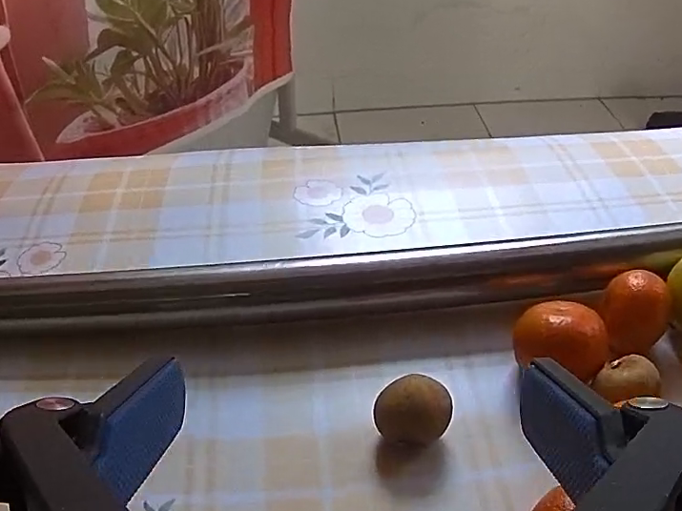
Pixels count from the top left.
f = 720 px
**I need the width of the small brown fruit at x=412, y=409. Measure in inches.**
1.1 inches.

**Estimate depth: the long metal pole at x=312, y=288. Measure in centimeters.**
29.9 centimeters.

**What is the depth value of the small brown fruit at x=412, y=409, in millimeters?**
248 millimeters.

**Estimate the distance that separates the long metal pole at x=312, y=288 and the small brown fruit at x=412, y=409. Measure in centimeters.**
7.4 centimeters.

